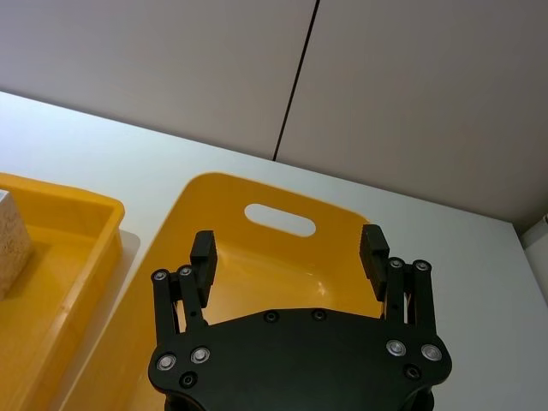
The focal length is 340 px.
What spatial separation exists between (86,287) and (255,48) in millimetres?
322

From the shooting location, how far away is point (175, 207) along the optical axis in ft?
1.023

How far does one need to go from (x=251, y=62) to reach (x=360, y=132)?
178 mm

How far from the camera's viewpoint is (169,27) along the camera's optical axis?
40.9 cm

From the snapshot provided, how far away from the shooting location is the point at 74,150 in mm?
463

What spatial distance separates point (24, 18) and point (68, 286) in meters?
0.346

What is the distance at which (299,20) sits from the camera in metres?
0.377

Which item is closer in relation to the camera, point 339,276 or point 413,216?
point 339,276

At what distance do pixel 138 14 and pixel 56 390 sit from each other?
407 millimetres

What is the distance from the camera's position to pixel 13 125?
461 mm

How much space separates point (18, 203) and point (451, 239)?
0.581 m

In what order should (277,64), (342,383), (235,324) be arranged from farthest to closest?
(277,64)
(235,324)
(342,383)

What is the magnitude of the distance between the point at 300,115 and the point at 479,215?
0.360m

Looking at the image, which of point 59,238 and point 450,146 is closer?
point 59,238

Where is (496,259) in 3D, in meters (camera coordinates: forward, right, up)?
(0.526, 0.348, -0.086)

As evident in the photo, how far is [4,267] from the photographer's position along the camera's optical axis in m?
0.315

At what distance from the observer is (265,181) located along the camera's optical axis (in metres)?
0.519

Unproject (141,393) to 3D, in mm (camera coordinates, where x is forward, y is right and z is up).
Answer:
(304, -122, -172)

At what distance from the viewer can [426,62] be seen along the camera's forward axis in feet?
1.253

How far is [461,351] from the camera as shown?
41.5cm

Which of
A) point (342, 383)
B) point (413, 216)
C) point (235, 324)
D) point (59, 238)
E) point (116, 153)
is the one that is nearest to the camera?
point (342, 383)

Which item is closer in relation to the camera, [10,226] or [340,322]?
[340,322]

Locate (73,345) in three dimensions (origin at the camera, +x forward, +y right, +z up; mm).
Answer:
(304, -184, -129)
